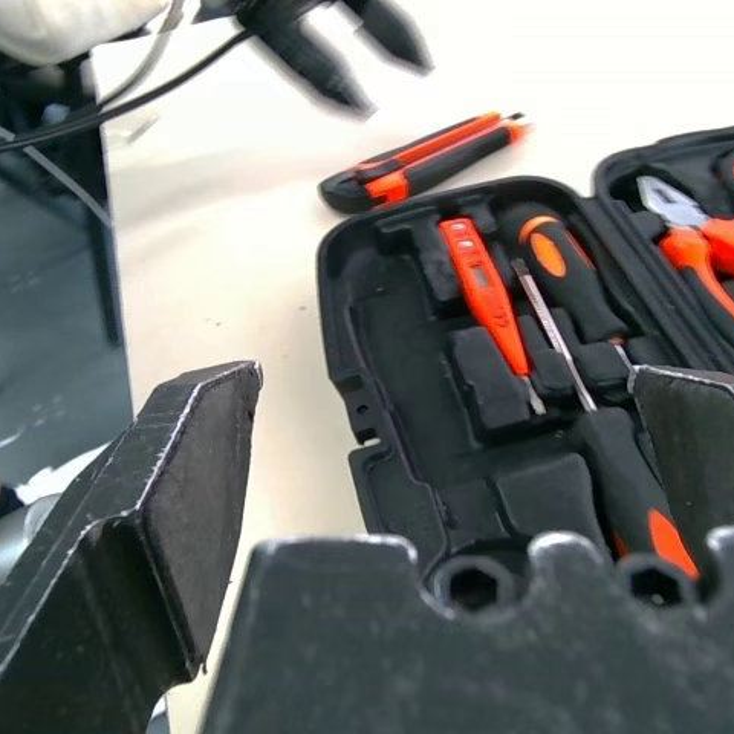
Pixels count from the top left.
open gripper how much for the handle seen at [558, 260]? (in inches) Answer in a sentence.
That'd be about 1.1 in.

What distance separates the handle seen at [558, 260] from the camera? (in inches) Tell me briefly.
Looks like 11.2 in.

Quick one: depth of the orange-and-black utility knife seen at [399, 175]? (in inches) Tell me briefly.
About 14.1 in.

